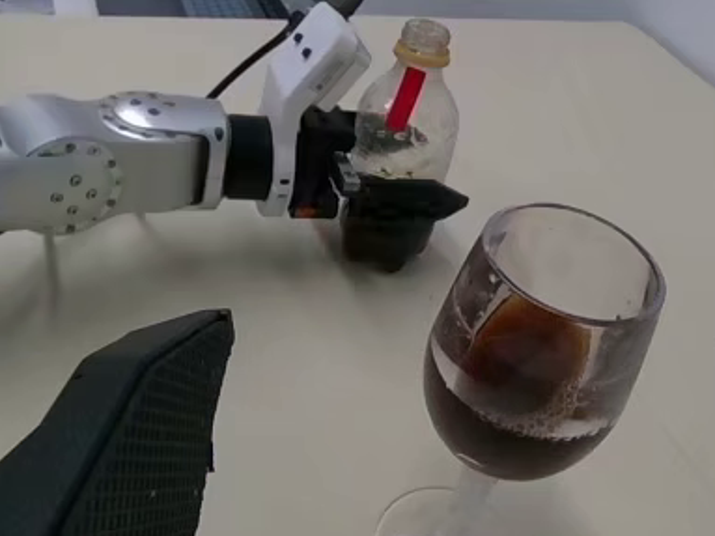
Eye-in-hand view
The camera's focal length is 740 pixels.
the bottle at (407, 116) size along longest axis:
9 centimetres
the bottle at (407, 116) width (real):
5 centimetres
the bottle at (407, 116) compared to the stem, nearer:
the stem
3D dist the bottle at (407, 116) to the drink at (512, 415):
23 centimetres
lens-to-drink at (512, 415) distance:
23 centimetres
